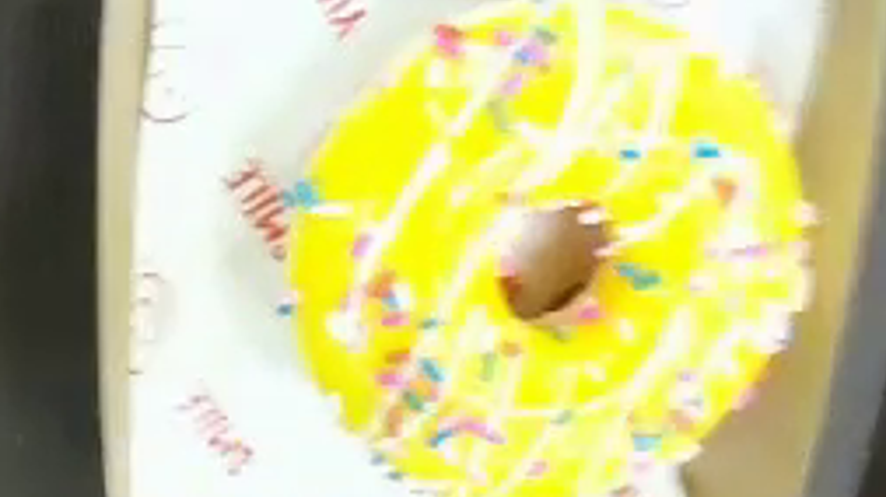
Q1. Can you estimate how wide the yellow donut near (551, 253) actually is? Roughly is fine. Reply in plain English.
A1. Close to 9 cm.

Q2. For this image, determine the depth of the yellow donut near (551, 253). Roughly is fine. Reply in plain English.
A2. It's 22 cm away.

